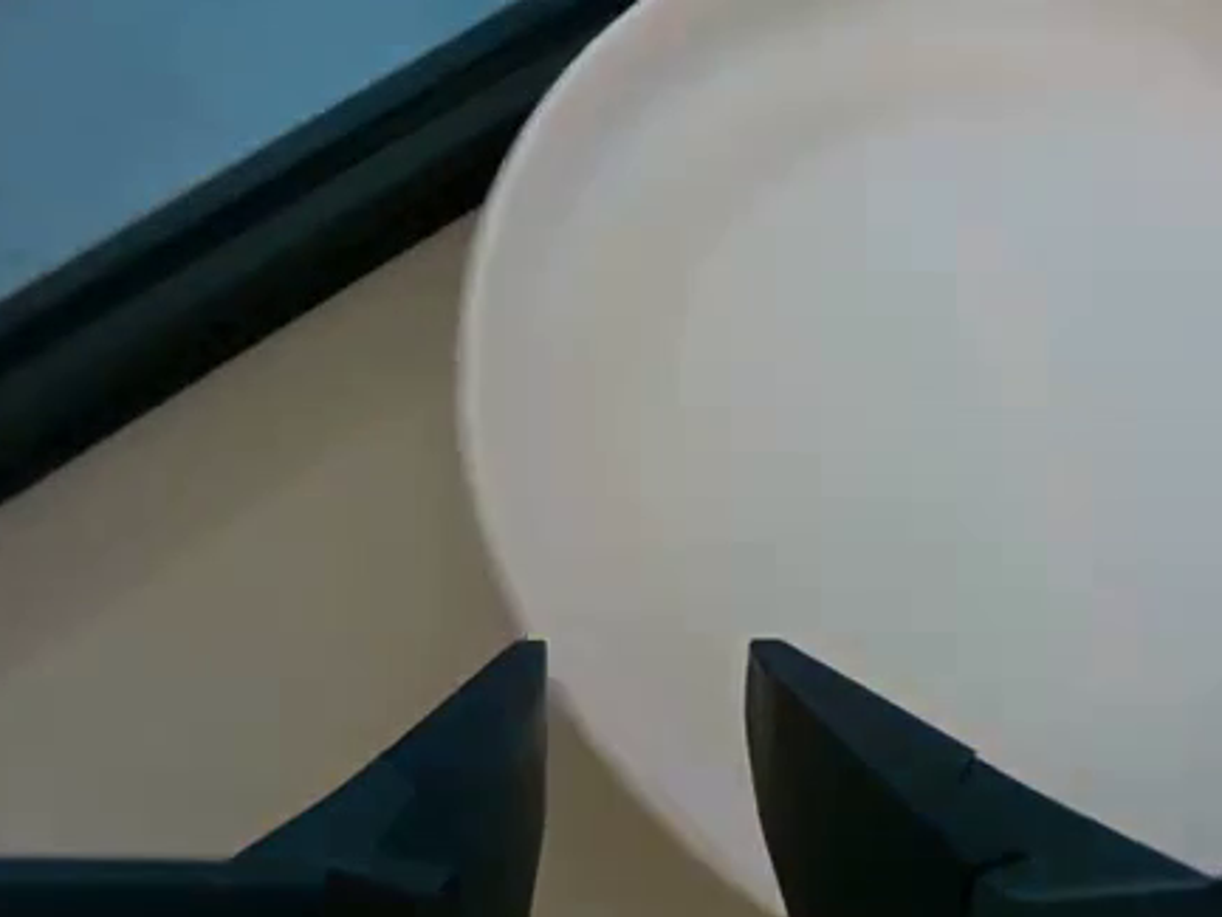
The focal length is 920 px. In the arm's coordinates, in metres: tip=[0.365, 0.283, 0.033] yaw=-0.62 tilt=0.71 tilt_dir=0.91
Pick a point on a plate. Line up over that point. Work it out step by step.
Plate: pixel (960, 297)
Spot straight below the gripper: (626, 706)
Offset right in the picture ≈ 0.062 m
Offset up in the picture ≈ 0.073 m
Picture right, in the arm's axes = (cos(yaw), sin(yaw)) = (cos(-0.62), sin(-0.62)) = (0.814, -0.581)
Picture up, in the arm's axes = (-sin(yaw), cos(yaw)) = (0.581, 0.814)
Move = offset right × picture right + offset up × picture up = 0.062 × (0.814, -0.581) + 0.073 × (0.581, 0.814) = (0.093, 0.023) m
Target = tip + move = (0.365, 0.283) + (0.093, 0.023) = (0.458, 0.306) m
Length of the move = √(0.093² + 0.023²) = 0.096 m
Lined up before moving (within 0.02 m)? 0.096 ≥ 0.02, so no
